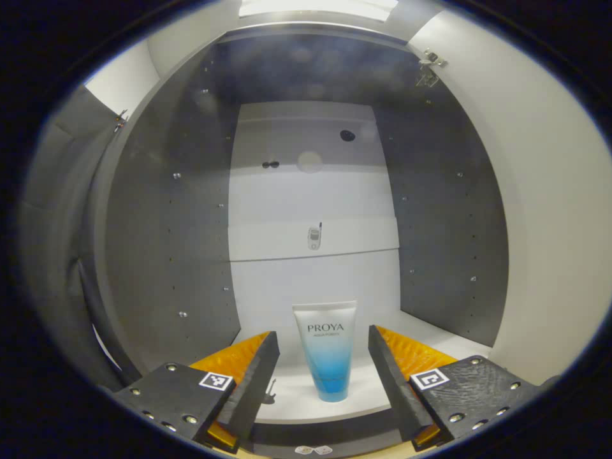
Which one's nearer, point (398, 109) or the white-and-blue plastic tube @ (327, 350)?
The white-and-blue plastic tube @ (327, 350) sits closer.
which is deeper point (440, 152) or point (392, 305)
Point (392, 305) lies farther out.
Which is nearest the camera out of point (391, 231) and point (457, 326)?
Should be point (457, 326).
What distance separates the white-and-blue plastic tube @ (327, 350) from point (249, 190)?
39.6 centimetres
